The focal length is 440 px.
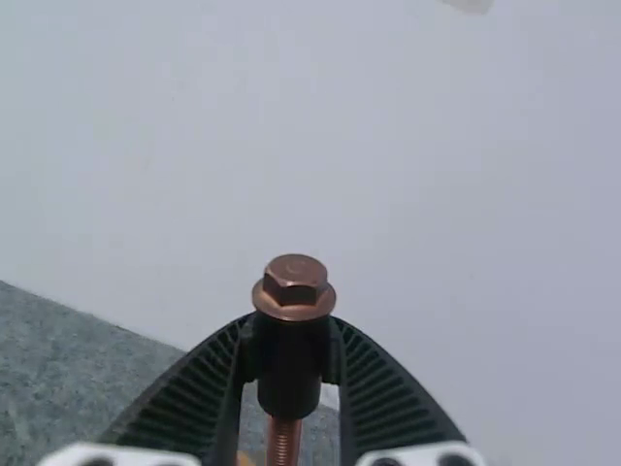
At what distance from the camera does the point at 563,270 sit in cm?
34.6

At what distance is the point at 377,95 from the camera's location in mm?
330

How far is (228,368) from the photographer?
99 mm

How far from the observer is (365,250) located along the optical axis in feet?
1.15

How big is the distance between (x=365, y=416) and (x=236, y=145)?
286 millimetres

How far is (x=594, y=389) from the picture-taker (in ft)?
1.19

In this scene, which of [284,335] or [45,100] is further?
[45,100]

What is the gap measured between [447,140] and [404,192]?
51mm

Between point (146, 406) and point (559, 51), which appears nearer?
point (146, 406)

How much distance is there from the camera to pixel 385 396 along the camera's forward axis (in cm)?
8.9

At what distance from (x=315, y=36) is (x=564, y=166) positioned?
0.692 feet

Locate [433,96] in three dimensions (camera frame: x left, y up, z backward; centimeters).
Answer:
(-8.5, 10.3, -32.8)

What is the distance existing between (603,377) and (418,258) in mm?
184

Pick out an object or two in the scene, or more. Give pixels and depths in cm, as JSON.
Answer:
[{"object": "held bolt", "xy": [294, 286], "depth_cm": 10.7}]

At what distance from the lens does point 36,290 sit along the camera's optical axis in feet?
1.22

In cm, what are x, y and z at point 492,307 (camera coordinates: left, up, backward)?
(-14.0, -6.0, -35.5)

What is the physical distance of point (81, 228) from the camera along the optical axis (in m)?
0.36
